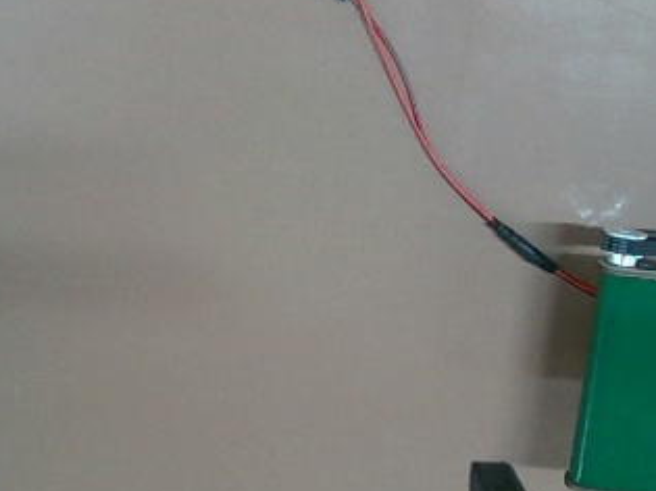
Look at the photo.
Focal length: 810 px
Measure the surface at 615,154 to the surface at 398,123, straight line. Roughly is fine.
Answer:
Approximately 0.16 m.
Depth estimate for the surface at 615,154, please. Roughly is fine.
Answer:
Approximately 0.58 m.
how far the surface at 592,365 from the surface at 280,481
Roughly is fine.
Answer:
Approximately 0.25 m.
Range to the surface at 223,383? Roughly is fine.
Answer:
Approximately 0.61 m.
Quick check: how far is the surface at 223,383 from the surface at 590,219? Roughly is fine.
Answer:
Approximately 0.29 m.
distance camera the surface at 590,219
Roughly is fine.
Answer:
Approximately 0.59 m.
